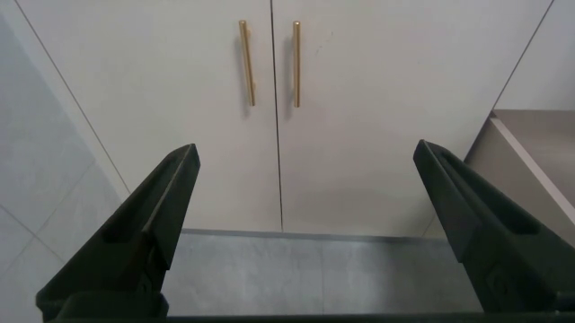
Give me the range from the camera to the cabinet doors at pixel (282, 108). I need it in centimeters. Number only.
54.1
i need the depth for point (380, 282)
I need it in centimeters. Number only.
82.5
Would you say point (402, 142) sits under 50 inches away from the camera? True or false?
true
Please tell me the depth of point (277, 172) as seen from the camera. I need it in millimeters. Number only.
661
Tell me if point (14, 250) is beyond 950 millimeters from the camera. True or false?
false
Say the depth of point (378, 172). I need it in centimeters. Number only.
65.5
